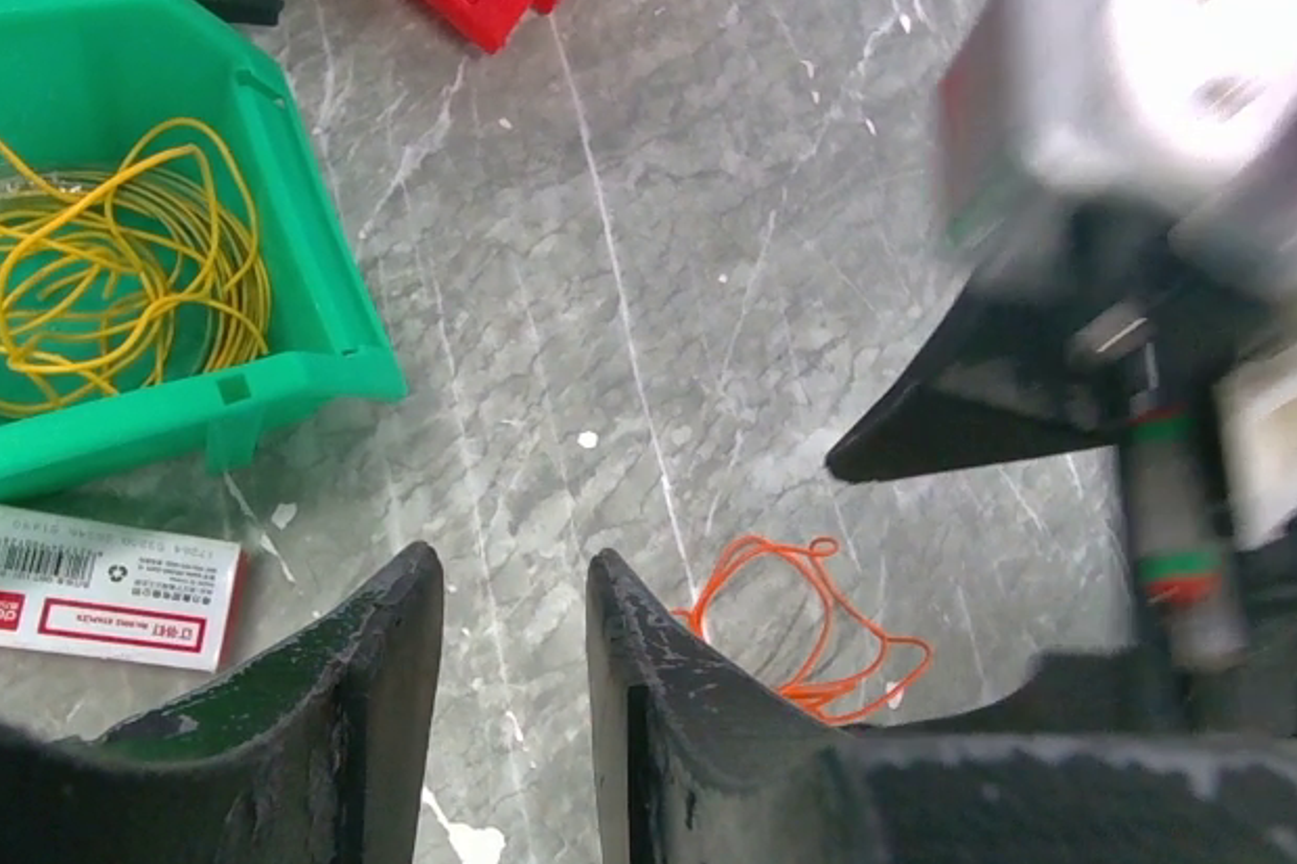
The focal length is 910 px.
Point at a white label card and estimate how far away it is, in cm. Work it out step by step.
Pixel: (95, 588)
Edges: (88, 657), (109, 523)
Apparent span = √((109 − 88)² + (657 − 523)²) = 136 px
Actual span ≈ 3.8 cm
Distance from the camera = focal length × actual span / apparent span = 910 × 3.8 / 136 = 25.4 cm
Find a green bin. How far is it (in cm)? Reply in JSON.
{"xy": [293, 222], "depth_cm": 26.9}
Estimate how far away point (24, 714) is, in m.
0.253
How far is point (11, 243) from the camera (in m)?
0.271
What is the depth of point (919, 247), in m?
0.423
